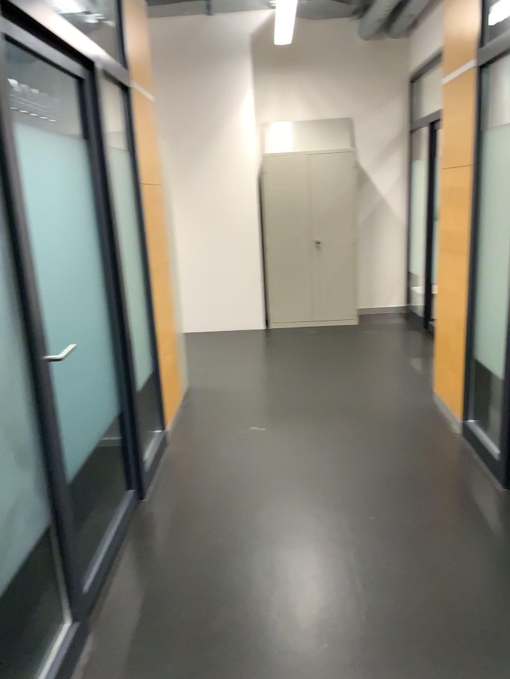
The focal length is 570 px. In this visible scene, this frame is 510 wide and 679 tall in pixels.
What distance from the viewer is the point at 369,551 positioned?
236cm

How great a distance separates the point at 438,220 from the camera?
3316 millimetres

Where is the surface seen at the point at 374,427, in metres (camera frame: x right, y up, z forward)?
(0.77, -0.60, 3.59)

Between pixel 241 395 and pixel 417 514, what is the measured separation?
1.86 meters

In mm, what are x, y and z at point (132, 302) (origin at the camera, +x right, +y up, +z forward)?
(-608, 149, 2836)

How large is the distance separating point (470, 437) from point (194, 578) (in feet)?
6.02

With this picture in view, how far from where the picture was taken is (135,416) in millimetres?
2773

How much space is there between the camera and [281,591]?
216 centimetres

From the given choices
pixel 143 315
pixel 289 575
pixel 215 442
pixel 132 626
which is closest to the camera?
pixel 132 626

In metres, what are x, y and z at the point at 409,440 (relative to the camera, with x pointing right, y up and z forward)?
(0.93, -0.65, 3.38)

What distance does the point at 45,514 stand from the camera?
1.81 meters

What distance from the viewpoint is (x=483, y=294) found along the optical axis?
3.20 meters

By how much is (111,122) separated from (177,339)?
1.50m

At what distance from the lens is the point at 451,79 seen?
2.96 meters

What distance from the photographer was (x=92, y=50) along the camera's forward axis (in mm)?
2145

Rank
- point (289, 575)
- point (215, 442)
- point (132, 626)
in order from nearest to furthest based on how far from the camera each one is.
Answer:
point (132, 626) → point (289, 575) → point (215, 442)

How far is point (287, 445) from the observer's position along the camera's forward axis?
11.2 feet

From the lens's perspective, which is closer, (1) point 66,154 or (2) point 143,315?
(1) point 66,154

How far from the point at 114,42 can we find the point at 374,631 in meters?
2.93

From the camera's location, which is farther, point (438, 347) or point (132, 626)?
point (438, 347)

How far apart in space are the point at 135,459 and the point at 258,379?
1894 mm

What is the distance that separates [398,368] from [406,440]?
1389 millimetres

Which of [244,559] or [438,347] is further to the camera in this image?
[438,347]
